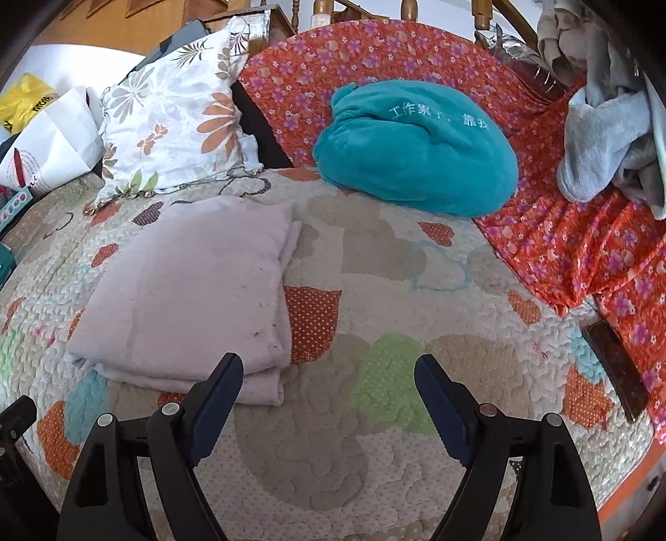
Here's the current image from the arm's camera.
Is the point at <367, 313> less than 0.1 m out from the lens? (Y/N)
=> N
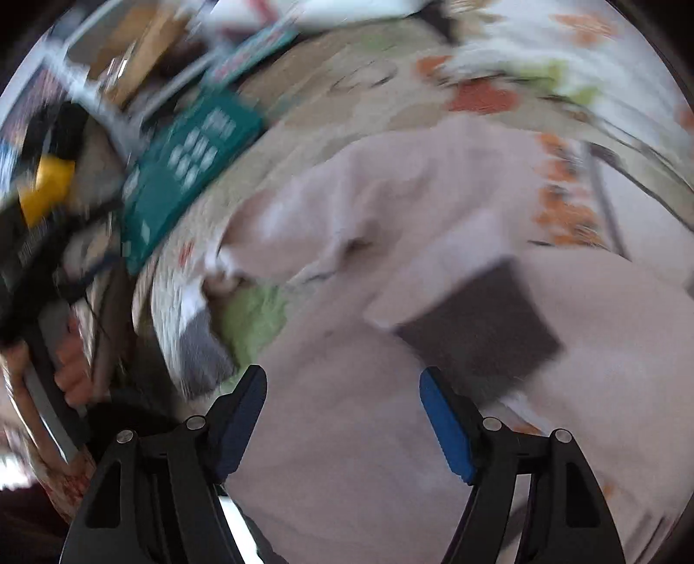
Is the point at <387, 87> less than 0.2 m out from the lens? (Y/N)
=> N
